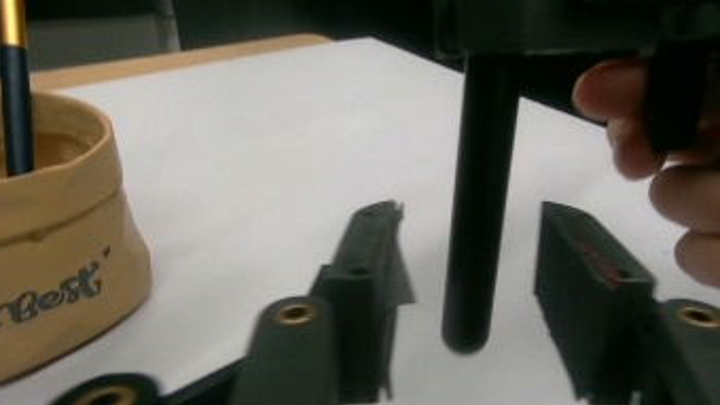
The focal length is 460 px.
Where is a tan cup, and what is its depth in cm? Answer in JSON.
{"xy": [62, 278], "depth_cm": 15.4}
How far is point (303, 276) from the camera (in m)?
0.227
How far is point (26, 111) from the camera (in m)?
0.167
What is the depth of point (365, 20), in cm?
141.4
